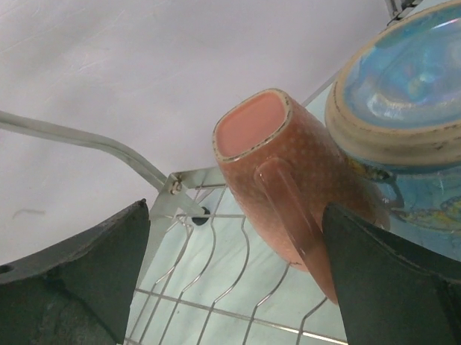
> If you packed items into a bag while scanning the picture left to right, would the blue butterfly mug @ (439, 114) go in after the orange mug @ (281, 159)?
yes
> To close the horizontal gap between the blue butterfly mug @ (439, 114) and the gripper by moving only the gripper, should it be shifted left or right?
right
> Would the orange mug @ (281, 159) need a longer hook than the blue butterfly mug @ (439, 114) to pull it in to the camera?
yes
